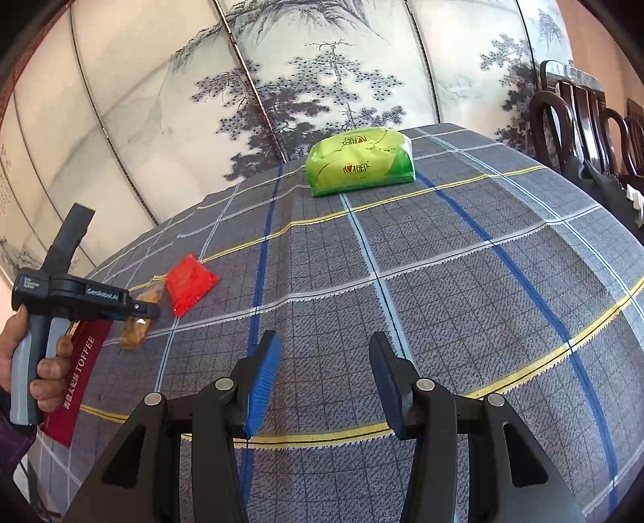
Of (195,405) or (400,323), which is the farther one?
(400,323)

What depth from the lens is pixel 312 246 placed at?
0.241 meters

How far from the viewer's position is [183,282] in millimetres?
254

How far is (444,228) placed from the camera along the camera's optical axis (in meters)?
0.202

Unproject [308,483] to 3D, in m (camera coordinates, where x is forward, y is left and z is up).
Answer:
(0.094, 0.008, -0.110)

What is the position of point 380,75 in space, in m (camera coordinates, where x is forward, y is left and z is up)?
(0.501, -0.156, 0.537)

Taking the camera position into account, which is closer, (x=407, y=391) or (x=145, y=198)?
(x=407, y=391)

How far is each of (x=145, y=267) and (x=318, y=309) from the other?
38.0 cm

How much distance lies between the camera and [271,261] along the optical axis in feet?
0.810

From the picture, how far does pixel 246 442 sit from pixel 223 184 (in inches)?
27.26

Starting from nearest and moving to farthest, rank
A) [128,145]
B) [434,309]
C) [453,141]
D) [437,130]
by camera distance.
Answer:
[434,309], [453,141], [437,130], [128,145]

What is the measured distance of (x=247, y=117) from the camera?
532 mm

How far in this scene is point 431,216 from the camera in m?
0.218

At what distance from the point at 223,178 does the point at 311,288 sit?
0.598 m

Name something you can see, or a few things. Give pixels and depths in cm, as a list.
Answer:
- painted folding screen (281,81): 48.0 cm
- green tissue pack (360,160): 27.2 cm

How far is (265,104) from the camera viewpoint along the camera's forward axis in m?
0.513

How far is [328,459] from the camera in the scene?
10.3 cm

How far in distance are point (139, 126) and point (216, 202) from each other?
0.422 m
